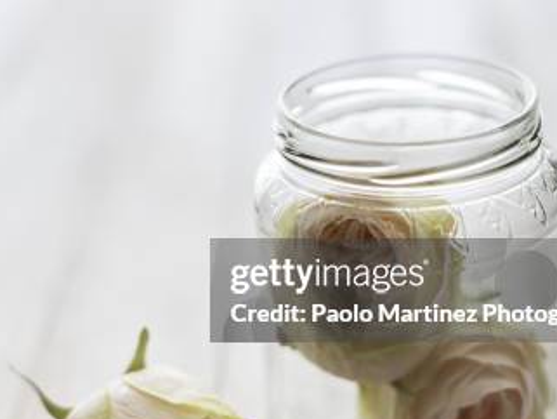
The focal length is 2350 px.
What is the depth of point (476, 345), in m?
0.556
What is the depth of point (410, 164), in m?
0.555
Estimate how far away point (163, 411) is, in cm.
55.0
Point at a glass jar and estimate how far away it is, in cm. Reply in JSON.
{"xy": [412, 400], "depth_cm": 55.7}
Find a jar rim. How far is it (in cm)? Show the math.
Location: (410, 93)
Endpoints: (278, 120), (538, 110)
Size in the image = sqrt((538 - 278)**2 + (120 - 110)**2) = 260 px
Physical size ~ 6.7 cm
Depth = focal length * physical size / size in the image = 2350 * 6.7 / 260 = 60.6 cm
